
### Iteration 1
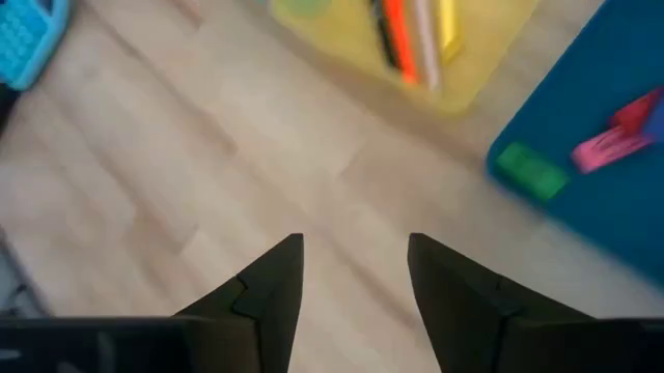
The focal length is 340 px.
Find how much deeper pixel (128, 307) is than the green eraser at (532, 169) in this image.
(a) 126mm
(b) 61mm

(a)

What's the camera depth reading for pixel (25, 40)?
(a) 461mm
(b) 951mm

(a)

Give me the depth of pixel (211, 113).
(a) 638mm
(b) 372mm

(b)


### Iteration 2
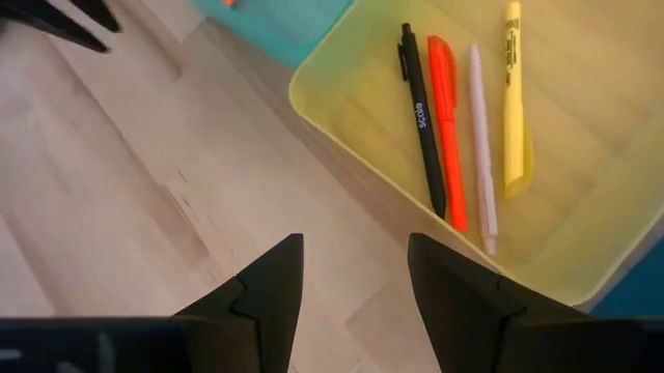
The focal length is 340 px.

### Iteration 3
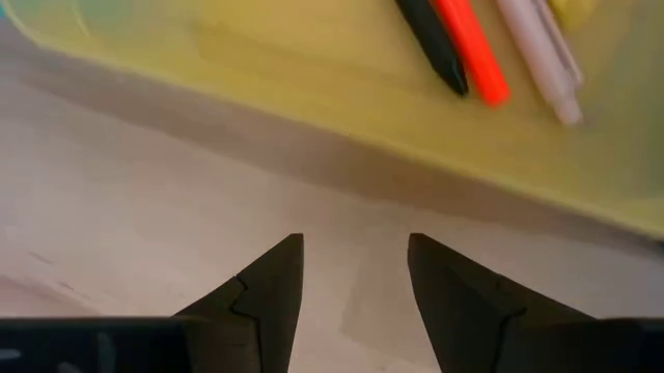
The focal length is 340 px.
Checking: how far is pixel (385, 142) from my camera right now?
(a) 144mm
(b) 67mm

(a)

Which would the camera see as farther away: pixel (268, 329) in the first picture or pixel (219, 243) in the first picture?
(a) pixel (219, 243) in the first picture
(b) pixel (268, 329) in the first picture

(a)


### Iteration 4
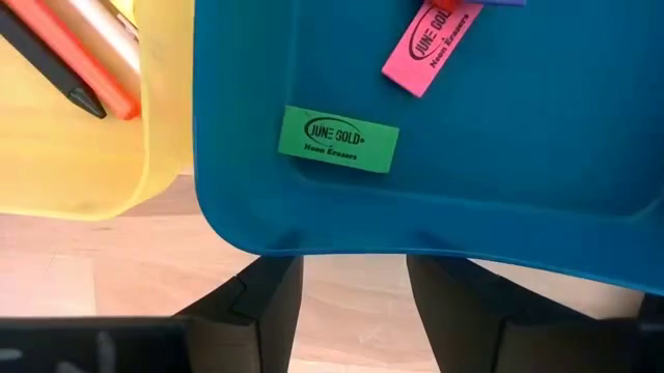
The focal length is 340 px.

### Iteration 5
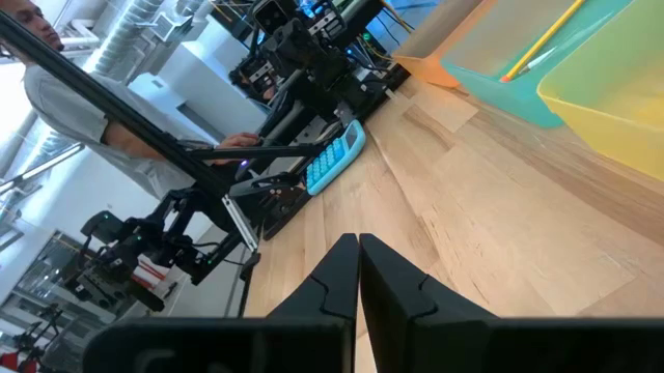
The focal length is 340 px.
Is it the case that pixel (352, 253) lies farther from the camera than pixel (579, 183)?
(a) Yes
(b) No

(b)

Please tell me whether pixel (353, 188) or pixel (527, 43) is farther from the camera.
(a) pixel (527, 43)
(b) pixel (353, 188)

(b)

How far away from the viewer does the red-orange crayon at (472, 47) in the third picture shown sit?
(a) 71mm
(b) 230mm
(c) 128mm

(c)

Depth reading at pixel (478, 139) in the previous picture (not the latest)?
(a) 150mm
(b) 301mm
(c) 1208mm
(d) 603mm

(a)

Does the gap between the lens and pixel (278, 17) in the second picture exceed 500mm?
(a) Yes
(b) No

(b)

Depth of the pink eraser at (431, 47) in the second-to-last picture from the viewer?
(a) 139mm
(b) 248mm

(a)

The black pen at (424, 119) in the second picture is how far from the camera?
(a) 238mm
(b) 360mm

(a)

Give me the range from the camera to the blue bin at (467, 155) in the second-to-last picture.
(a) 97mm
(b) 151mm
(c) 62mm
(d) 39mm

(b)

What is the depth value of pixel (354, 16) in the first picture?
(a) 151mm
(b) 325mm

(b)

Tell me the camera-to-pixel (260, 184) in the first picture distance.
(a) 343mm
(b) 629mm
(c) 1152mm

(a)

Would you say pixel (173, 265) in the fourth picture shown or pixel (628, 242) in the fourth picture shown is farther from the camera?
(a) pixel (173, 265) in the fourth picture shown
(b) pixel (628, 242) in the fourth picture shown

(a)

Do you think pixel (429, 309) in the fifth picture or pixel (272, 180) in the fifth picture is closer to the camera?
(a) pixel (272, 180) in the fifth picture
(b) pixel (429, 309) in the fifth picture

(b)

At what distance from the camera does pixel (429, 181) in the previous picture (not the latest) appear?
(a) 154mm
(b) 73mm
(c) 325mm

(a)

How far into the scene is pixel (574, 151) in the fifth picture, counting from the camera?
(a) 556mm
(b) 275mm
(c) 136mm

(b)

